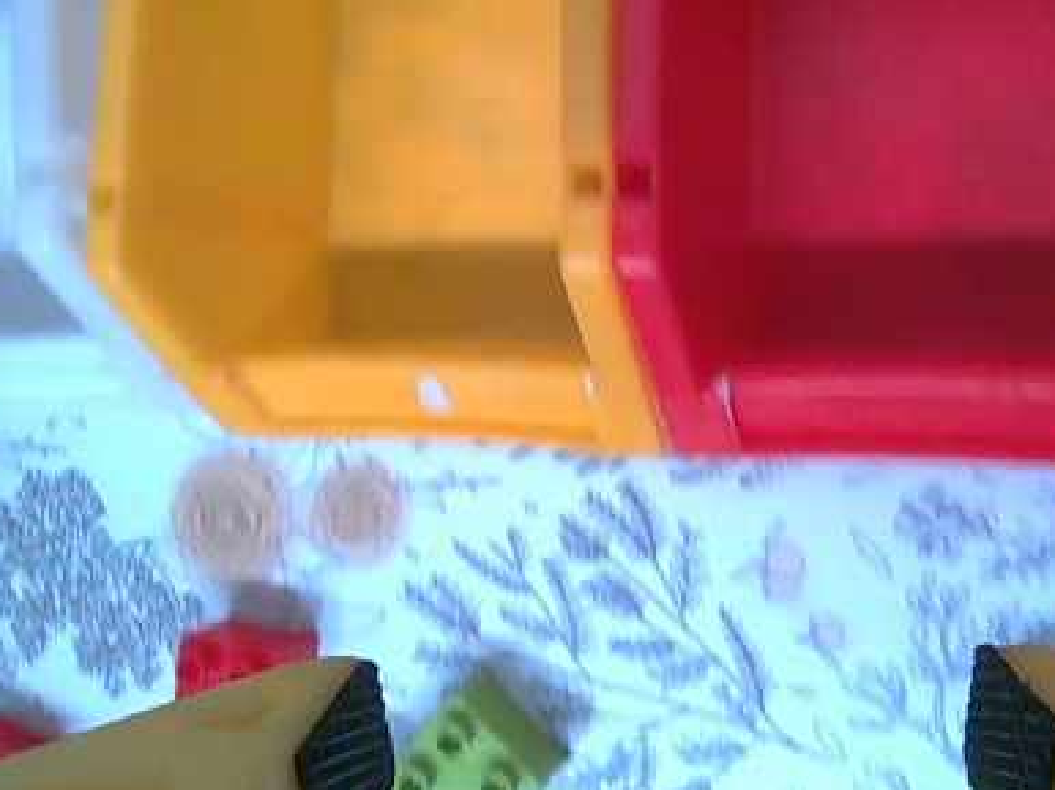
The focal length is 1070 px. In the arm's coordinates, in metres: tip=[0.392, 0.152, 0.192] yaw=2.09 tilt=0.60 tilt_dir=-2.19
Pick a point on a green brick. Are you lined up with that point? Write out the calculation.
Green brick: pixel (466, 788)
Where the gripper would land if lowered straight down: (868, 506)
Gap right in the image ≈ -0.099 m
Gap up in the image ≈ -0.068 m
Image right, in the arm's axes = (cos(yaw), sin(yaw)) = (cos(2.09), sin(2.09)) = (-0.496, 0.868)
Image up, in the arm's axes = (-sin(yaw), cos(yaw)) = (-0.868, -0.496)
Move = gap right × image right + gap up × image up = -0.099 × (-0.496, 0.868) + (-0.068) × (-0.868, -0.496) = (0.108, -0.052) m
Target = tip + move = (0.392, 0.152) + (0.108, -0.052) = (0.500, 0.100) m
Distance to move = √(0.108² + (-0.052)²) = 0.120 m
Lined up (within 0.02 m)? 0.120 ≥ 0.02, so no
